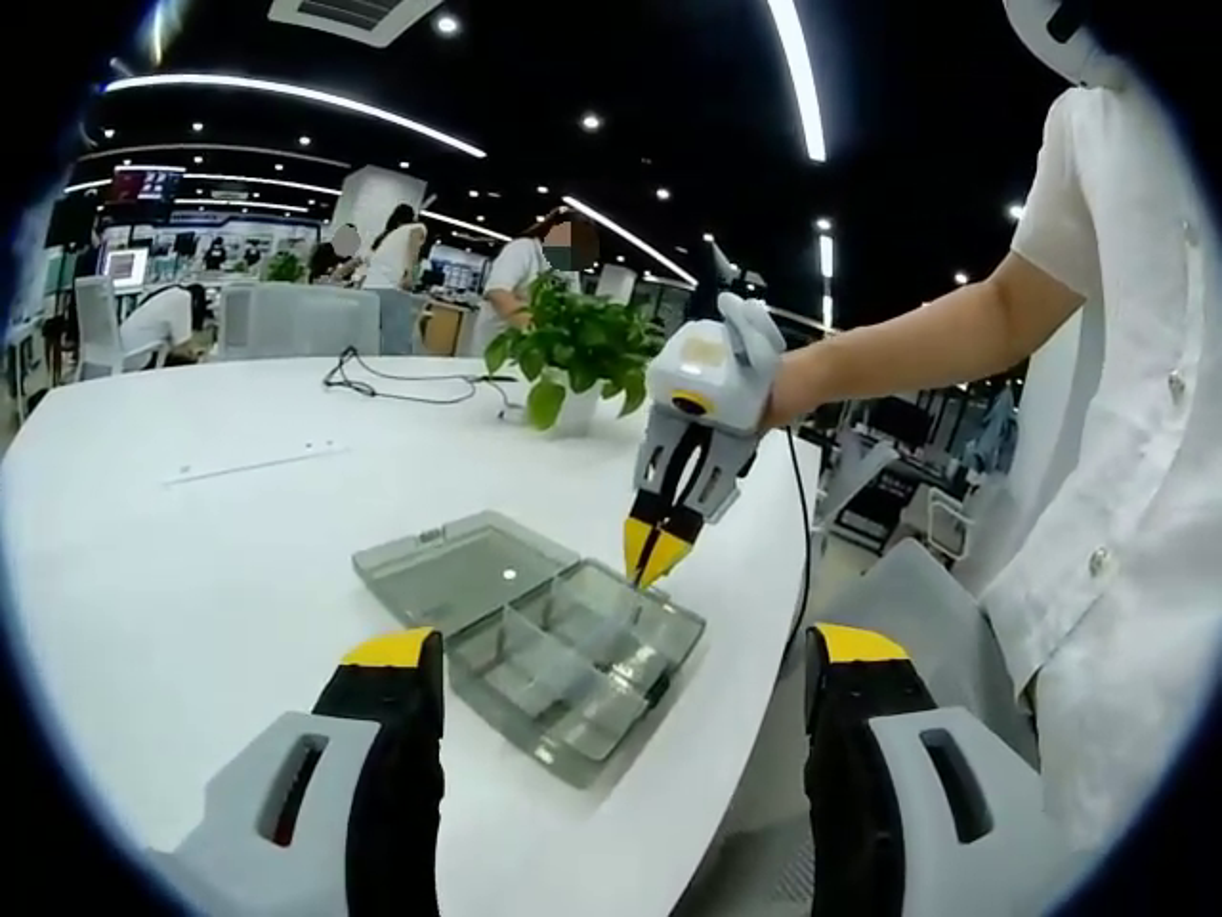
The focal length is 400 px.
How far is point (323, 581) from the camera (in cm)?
24.9
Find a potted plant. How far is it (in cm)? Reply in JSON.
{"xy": [583, 352], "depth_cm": 70.8}
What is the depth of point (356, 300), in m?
0.943
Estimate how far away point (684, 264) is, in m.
5.109
